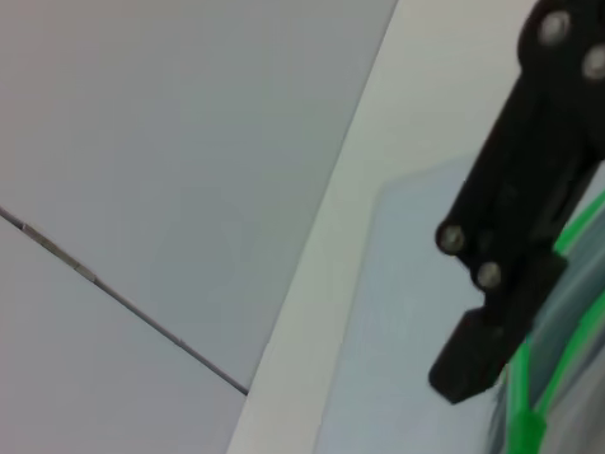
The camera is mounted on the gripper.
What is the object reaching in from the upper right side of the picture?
It is a black jointed gripper finger with round metal screws.
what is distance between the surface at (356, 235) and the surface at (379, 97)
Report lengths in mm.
138
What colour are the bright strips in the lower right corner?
Bright green
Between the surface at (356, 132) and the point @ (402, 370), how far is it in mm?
231
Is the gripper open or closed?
It can't be told for sure, because only one finger of the gripper is clearly in view.
